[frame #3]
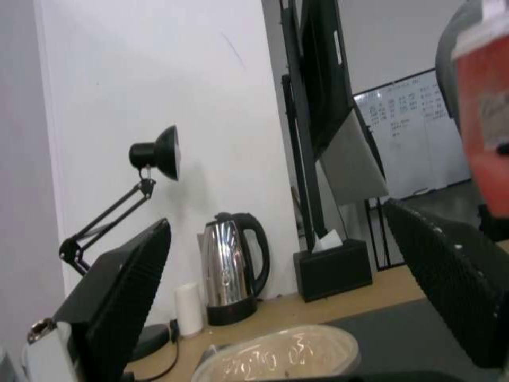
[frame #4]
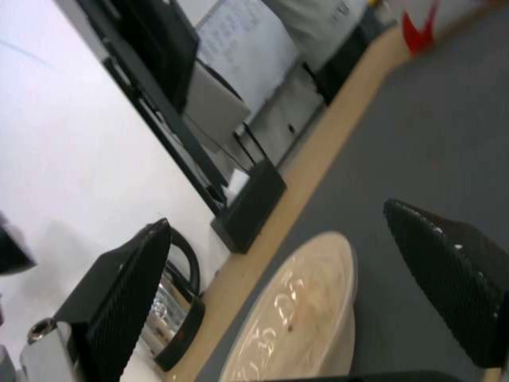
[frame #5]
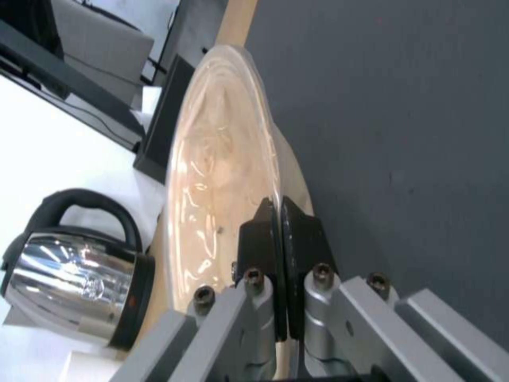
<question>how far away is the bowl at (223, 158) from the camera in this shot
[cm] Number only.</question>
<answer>23</answer>
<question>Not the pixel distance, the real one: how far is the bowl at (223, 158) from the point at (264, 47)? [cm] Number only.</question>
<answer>22</answer>
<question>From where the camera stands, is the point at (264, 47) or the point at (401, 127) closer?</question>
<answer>point at (401, 127)</answer>
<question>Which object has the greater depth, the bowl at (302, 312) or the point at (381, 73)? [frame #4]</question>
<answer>point at (381, 73)</answer>
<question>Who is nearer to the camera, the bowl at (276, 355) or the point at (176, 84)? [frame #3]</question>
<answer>bowl at (276, 355)</answer>
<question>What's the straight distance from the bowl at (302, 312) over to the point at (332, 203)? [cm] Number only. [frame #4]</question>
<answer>22</answer>
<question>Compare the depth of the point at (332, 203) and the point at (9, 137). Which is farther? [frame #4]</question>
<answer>point at (9, 137)</answer>
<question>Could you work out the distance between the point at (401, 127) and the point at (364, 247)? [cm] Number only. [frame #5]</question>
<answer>6</answer>
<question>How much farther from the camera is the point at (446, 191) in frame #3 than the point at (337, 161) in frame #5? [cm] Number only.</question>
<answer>243</answer>
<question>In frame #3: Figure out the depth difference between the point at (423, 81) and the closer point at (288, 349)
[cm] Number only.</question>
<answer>220</answer>
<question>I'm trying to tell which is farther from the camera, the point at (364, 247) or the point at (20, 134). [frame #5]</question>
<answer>point at (20, 134)</answer>
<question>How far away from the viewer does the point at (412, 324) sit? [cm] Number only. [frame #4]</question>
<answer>23</answer>
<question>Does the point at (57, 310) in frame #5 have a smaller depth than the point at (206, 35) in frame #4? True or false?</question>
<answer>True.</answer>
